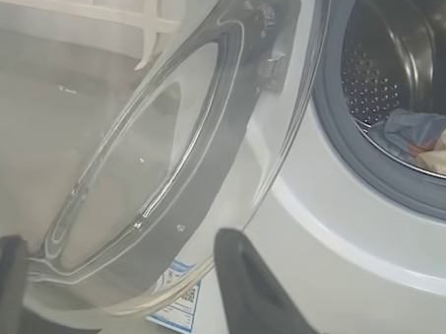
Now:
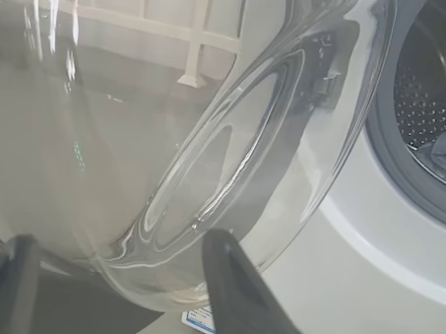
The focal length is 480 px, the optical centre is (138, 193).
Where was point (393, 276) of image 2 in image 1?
[352, 259]
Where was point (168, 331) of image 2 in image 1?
[133, 328]
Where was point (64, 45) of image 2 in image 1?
out of view
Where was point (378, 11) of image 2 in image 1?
out of view
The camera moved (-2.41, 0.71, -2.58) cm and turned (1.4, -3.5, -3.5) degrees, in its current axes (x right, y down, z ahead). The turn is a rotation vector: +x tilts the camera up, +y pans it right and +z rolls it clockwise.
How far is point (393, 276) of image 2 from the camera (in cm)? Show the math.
Same point in image 1: (352, 259)
Lens distortion: small
Without the rotation = (352, 259) rotated by (-1.4, 3.5, 3.5) degrees = (384, 287)
Disparity in y = 287 - 276 = 11 px
Pixels from centre = 287 - 193 = 94 px
Depth = (focal length · move down - pixels from centre · move ahead) / disparity = (480 · 0.71 - 94 · (-2.58)) / 11 = (340.8 - (-242.52)) / 11 = 583.32 / 11 = 53.0 cm
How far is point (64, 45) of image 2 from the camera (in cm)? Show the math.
Same point in image 1: out of view, so can't triangulate
Depth ≈ 20.5 cm
